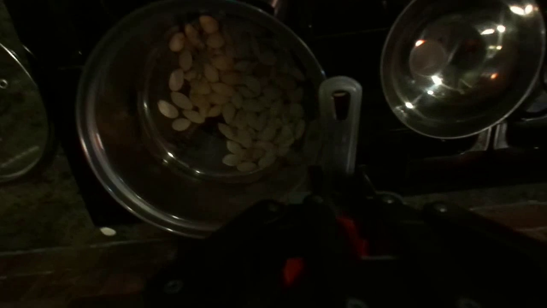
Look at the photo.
the slotted grey handle at (x=340, y=128) grasp width:
0.02 meters
the slotted grey handle at (x=340, y=128) range from camera:
0.17 meters
the slotted grey handle at (x=340, y=128) tip-to-tip length:
0.05 meters
